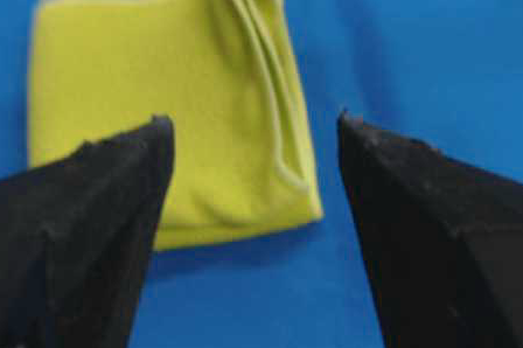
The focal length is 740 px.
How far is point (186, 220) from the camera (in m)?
0.348
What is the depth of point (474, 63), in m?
0.395
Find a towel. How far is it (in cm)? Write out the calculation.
Pixel: (197, 53)
Edges: (28, 139), (299, 79)
Span in pixels = sqrt((299 - 28)**2 + (139 - 79)**2) = 278 px
True span ~ 14.0 cm
Depth = focal length * true span / span in pixels = 740 * 14.0 / 278 = 37.3 cm
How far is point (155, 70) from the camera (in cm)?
39.3
